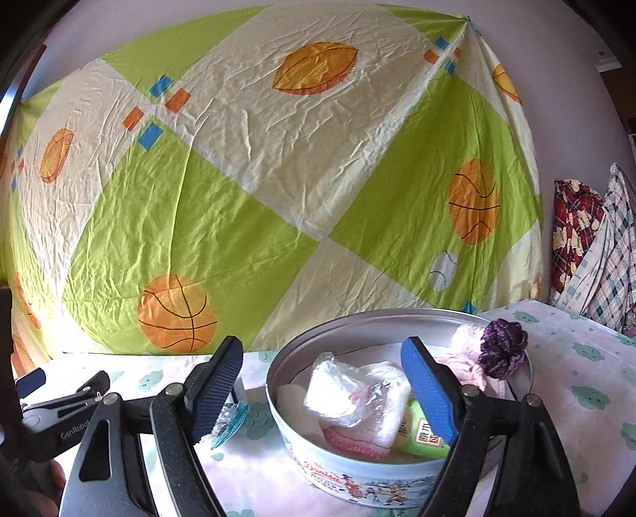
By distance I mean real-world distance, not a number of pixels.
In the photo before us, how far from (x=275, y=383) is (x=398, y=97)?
1.484 ft

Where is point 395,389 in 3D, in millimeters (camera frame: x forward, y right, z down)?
(165, 57, 88)

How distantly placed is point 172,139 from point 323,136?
23.0 centimetres

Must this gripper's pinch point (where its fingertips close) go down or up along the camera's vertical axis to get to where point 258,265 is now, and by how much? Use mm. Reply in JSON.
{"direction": "up", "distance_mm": 48}

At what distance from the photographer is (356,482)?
0.113 m

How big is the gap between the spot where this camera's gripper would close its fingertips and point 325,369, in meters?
0.082

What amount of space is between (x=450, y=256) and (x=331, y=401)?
1.109ft

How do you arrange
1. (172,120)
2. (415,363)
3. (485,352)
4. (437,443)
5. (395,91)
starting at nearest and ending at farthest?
(415,363), (437,443), (485,352), (172,120), (395,91)

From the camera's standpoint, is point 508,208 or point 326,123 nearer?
point 326,123

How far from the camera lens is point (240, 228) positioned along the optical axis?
32.1 cm

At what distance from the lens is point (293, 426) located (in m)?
0.169

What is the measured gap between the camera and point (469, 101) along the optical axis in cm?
33.7

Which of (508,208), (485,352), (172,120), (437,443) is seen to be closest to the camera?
(437,443)

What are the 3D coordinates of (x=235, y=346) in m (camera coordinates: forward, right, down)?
(0.105, -0.040, 0.034)

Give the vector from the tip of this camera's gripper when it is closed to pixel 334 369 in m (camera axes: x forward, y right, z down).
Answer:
(0.066, 0.011, 0.044)

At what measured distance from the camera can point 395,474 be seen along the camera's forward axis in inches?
3.94

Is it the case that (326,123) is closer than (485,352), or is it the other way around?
(485,352)

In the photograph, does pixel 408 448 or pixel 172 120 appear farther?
pixel 172 120

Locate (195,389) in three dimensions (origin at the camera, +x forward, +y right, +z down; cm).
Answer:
(7.2, -4.5, 4.1)

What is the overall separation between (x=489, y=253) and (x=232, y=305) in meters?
0.476

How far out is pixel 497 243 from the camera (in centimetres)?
39.4

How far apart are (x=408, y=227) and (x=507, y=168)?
281 mm

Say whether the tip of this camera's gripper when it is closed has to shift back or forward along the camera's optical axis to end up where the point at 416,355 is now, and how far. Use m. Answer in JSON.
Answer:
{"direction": "back", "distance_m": 0.030}

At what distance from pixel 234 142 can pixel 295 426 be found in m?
0.348

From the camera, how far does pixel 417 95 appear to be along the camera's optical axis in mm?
314

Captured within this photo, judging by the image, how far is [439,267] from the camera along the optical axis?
1.296 ft

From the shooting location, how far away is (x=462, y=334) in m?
0.230
